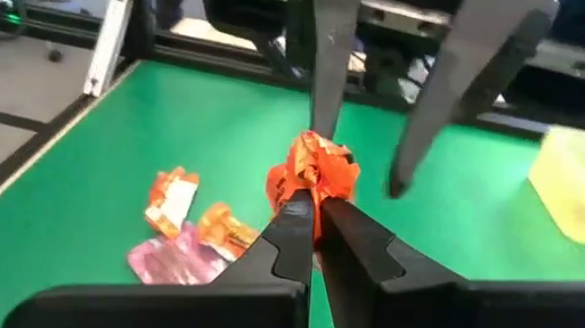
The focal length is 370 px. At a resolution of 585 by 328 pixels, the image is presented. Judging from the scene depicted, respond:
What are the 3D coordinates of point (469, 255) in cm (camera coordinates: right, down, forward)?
(16.7, 8.7, 35.6)

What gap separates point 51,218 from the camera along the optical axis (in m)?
0.309

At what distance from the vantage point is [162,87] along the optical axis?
49.2cm

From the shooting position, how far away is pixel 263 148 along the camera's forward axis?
1.404ft

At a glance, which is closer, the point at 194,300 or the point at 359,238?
the point at 194,300

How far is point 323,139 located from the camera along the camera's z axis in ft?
0.375

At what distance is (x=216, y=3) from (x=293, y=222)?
0.133 metres

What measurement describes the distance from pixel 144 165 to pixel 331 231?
1.078ft

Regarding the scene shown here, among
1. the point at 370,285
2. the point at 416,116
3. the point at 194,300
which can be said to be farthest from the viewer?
the point at 416,116

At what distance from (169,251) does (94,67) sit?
0.296 metres

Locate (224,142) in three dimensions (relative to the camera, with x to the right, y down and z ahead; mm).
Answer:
(-78, -24, 423)

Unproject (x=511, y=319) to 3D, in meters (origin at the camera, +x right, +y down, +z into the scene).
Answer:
(0.021, 0.015, 0.036)

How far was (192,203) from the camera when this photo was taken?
1.137ft

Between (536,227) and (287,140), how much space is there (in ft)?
0.946

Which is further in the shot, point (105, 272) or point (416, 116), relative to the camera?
point (105, 272)

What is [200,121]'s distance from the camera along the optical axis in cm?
44.7

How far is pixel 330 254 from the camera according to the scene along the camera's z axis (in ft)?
0.292

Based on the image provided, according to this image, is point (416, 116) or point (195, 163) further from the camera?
point (195, 163)

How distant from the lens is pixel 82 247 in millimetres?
293

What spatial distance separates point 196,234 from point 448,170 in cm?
30.8

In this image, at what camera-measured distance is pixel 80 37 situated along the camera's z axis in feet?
1.859

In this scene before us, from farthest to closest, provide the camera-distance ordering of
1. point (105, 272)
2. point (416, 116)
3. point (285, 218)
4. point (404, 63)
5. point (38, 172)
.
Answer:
point (38, 172) → point (105, 272) → point (404, 63) → point (416, 116) → point (285, 218)

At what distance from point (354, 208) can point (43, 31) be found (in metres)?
0.669
